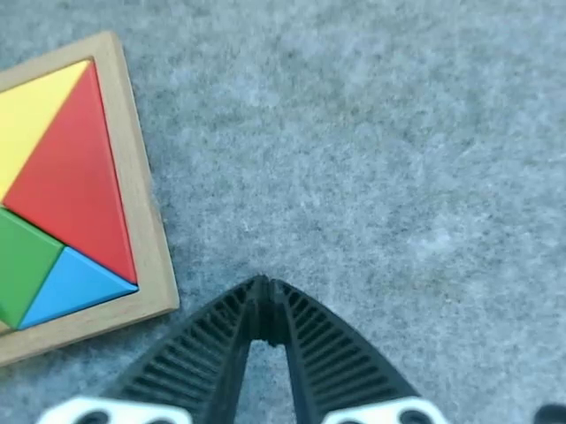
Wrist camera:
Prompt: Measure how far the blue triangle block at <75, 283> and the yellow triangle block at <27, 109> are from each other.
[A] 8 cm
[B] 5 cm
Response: A

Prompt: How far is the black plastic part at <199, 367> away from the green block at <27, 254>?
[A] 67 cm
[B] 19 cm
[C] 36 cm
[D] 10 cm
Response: D

